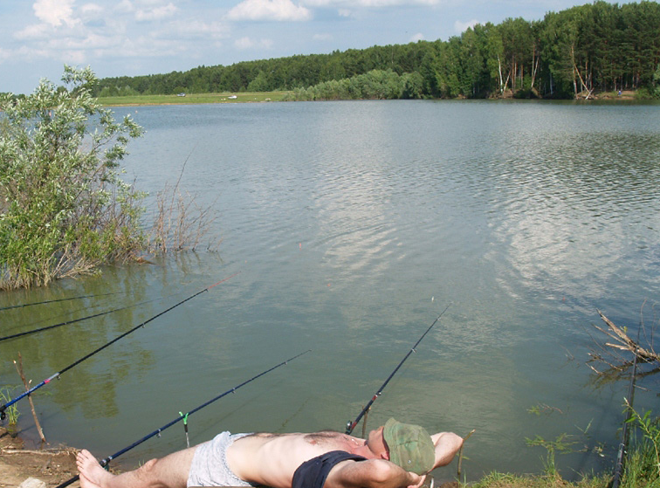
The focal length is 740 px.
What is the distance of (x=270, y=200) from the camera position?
66.5ft

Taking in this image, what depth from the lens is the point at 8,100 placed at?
13.3 metres

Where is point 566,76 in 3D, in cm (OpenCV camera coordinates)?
(2159, -1535, 7007)

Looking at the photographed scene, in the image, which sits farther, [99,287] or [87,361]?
[99,287]

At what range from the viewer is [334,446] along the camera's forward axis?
14.6 feet

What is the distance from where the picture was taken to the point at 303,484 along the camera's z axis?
422 cm

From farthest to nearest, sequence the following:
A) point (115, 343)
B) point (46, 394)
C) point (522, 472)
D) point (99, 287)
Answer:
1. point (99, 287)
2. point (115, 343)
3. point (46, 394)
4. point (522, 472)

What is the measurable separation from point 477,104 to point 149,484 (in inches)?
2667

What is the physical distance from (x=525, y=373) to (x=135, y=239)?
26.9 feet

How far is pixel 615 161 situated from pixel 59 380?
2173 cm

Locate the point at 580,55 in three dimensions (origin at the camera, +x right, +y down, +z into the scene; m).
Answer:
(22.75, -17.18, 69.82)

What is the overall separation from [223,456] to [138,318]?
6876mm

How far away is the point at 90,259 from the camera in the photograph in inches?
529

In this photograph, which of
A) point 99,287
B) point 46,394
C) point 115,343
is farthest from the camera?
point 99,287

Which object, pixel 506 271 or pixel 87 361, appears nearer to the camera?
pixel 87 361

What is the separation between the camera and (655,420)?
7677 mm

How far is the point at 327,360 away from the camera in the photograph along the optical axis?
9.27 m

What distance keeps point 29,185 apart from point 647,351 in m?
10.0

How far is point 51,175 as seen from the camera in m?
12.9

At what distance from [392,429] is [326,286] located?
803 centimetres

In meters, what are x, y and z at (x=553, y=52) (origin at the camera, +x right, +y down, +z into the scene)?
(21.27, -18.27, 73.08)

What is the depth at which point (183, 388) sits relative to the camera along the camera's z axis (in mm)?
8533
